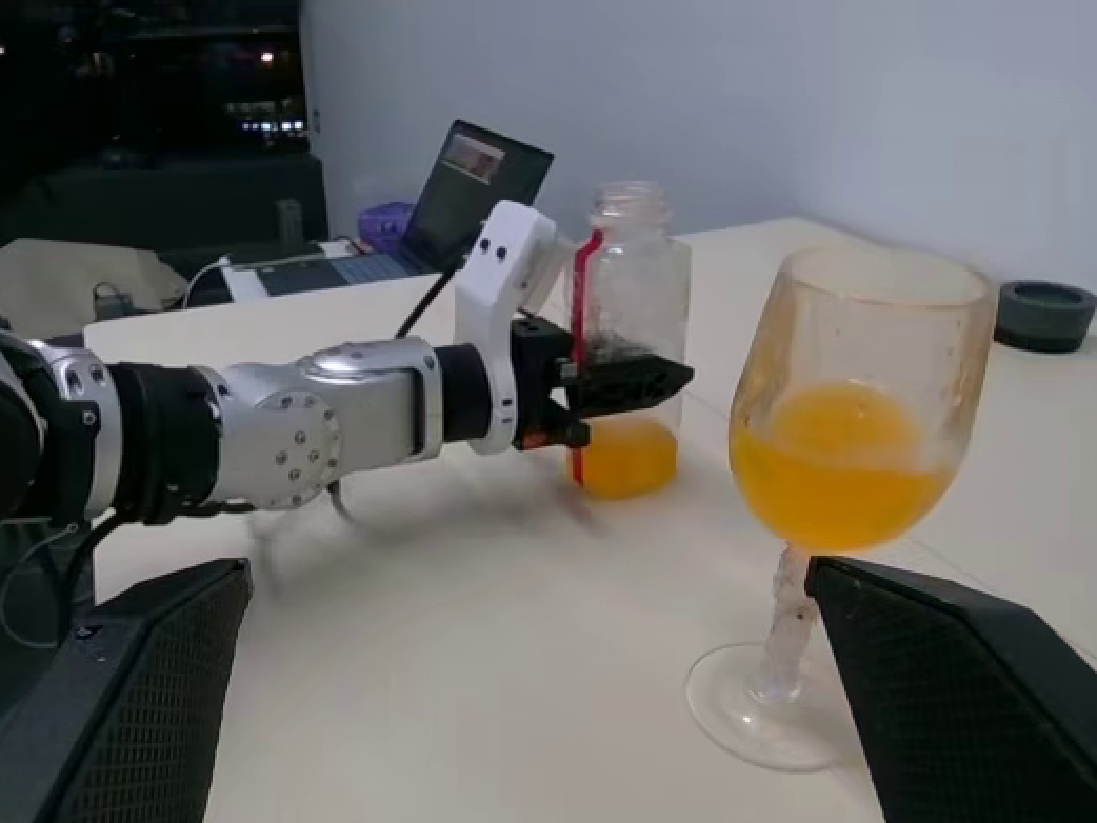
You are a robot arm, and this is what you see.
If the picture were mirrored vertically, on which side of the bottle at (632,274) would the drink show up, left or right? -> Right.
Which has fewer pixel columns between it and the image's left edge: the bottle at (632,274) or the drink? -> The bottle.
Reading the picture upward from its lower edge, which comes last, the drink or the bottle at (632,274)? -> The bottle.
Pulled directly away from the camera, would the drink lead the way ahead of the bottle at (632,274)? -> No.
